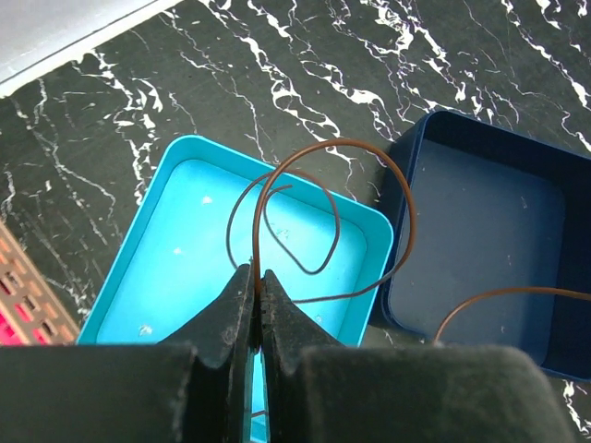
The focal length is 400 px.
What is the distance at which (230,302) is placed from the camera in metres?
0.103

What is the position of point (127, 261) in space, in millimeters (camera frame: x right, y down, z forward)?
(-133, 32, 305)

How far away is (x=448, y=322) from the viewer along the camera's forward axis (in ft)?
1.184

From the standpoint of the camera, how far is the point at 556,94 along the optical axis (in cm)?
43.6

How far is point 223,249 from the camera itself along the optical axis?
13.12 inches

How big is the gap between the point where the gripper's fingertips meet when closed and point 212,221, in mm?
196

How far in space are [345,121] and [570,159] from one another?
195 millimetres

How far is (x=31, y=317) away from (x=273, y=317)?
0.227m

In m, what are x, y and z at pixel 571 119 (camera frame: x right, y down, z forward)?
(0.284, -0.105, 0.434)

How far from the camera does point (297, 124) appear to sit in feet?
1.219

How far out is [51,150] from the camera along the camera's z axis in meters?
0.321

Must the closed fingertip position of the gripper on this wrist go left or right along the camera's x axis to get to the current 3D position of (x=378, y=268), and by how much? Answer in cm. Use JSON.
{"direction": "right", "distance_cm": 7.7}

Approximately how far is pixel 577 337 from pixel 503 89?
245 mm

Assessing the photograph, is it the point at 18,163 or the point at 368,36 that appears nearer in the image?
the point at 18,163

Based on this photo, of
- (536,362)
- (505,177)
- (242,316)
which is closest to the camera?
(242,316)

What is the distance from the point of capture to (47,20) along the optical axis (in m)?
0.319

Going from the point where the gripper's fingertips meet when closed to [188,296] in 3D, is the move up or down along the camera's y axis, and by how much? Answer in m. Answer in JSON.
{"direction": "down", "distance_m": 0.042}

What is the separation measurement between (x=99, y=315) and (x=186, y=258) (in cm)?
7.9

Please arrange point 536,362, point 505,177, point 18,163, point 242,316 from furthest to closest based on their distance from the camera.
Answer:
1. point 505,177
2. point 536,362
3. point 18,163
4. point 242,316

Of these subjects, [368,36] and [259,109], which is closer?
[259,109]

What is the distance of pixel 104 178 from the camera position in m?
0.326

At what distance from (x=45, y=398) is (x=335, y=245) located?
325mm

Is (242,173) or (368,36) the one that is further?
(368,36)

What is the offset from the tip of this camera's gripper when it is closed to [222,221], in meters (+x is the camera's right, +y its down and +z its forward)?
(-0.048, -0.020, 0.189)

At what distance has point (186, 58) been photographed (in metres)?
0.361

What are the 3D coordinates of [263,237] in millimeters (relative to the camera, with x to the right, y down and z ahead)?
(-28, 14, 342)

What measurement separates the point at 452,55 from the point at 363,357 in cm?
45.3
